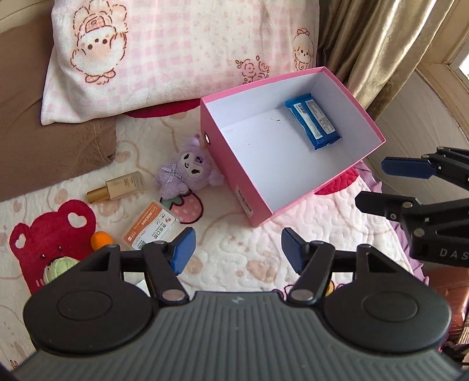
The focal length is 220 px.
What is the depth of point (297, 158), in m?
0.42
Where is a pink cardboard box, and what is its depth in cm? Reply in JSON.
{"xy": [264, 154], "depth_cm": 41.5}
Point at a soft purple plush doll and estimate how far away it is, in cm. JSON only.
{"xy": [191, 171], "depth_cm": 34.7}
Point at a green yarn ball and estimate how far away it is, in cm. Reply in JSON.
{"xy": [64, 263], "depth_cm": 23.7}
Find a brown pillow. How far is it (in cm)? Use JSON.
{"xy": [69, 147], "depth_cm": 30.1}
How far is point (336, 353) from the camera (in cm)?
3.6
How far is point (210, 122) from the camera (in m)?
0.32
